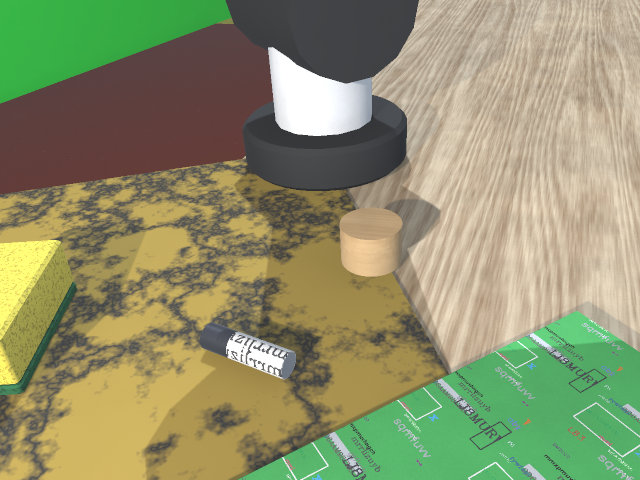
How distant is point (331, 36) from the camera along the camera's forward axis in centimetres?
39.7

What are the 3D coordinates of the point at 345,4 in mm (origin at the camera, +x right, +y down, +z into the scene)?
(17, -155, 392)

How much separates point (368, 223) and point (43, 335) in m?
0.19

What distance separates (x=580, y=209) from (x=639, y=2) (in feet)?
2.24

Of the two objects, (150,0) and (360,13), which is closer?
(360,13)

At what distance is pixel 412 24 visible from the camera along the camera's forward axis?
1.394 feet

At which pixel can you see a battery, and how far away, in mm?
(248, 350), 293 mm

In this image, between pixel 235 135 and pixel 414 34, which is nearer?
pixel 414 34

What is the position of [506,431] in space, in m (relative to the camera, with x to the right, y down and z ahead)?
(0.077, 0.079, 0.247)

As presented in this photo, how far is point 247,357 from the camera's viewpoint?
293 millimetres

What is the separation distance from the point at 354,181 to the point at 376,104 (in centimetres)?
9.3

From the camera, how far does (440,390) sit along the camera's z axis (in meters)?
0.27

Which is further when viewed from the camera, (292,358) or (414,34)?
(414,34)

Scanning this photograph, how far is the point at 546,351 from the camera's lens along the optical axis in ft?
0.93

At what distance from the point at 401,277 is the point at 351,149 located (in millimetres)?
120

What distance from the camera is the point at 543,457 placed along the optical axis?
0.772 feet

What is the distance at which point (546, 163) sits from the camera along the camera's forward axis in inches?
18.80

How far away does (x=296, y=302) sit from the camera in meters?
0.34
